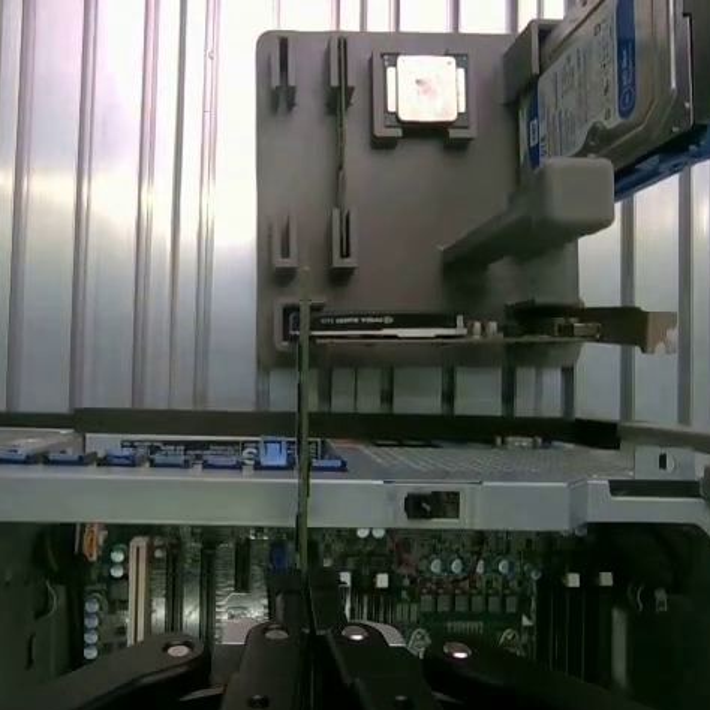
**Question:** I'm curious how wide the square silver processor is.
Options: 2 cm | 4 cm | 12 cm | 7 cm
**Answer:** 4 cm

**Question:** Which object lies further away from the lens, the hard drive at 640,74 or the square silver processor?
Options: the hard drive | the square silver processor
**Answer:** the square silver processor

